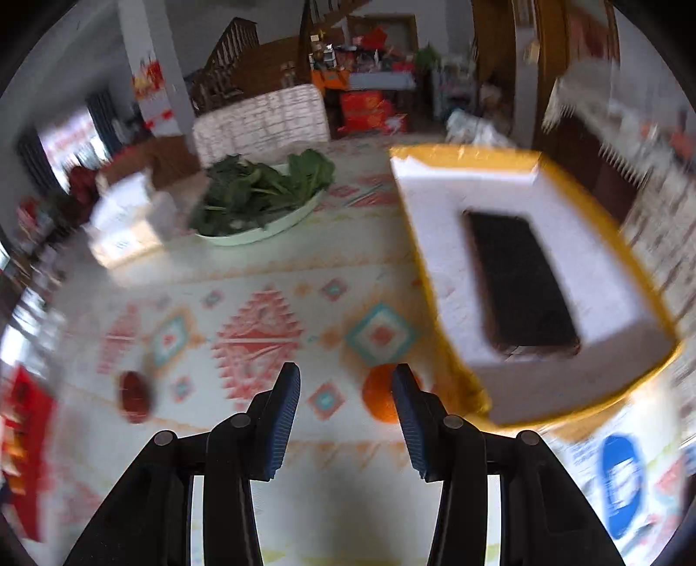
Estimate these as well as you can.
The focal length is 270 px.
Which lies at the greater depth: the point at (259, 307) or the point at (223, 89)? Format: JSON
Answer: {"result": "point at (223, 89)"}
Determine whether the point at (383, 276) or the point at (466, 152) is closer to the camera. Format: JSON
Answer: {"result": "point at (383, 276)"}
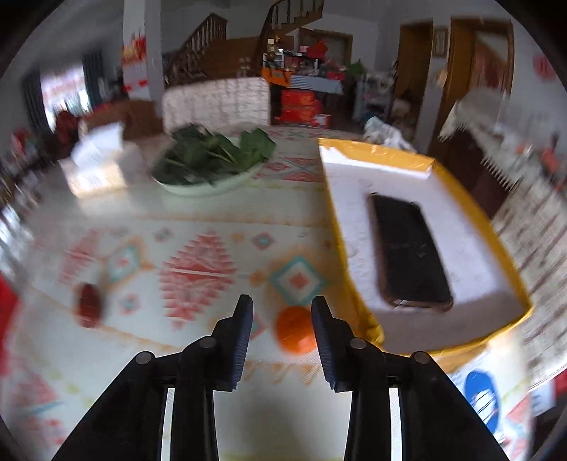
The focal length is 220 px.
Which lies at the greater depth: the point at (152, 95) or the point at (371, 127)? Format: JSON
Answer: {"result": "point at (152, 95)"}
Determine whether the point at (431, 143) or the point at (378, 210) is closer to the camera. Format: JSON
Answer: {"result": "point at (378, 210)"}
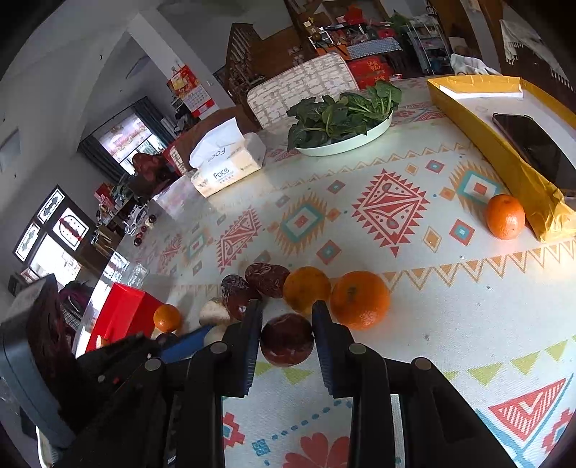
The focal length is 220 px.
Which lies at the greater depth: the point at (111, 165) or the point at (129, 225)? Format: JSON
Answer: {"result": "point at (111, 165)"}
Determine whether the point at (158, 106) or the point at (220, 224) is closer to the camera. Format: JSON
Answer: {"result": "point at (220, 224)"}
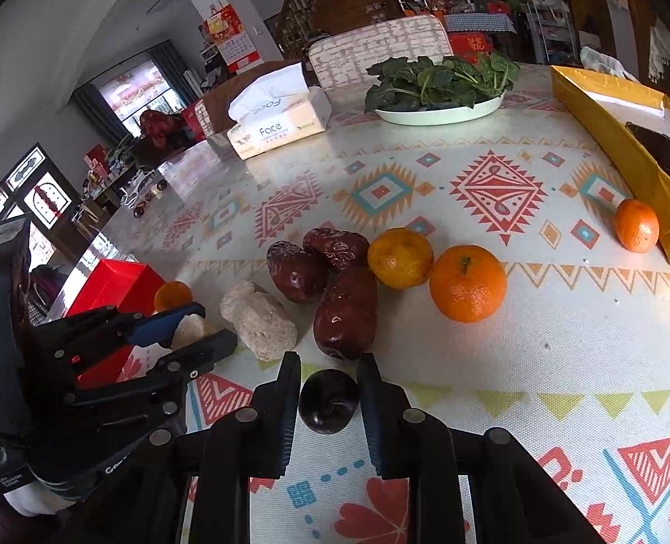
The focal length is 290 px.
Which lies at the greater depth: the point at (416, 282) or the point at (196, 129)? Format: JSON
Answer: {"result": "point at (196, 129)"}
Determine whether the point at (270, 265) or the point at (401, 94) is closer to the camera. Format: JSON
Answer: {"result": "point at (270, 265)"}
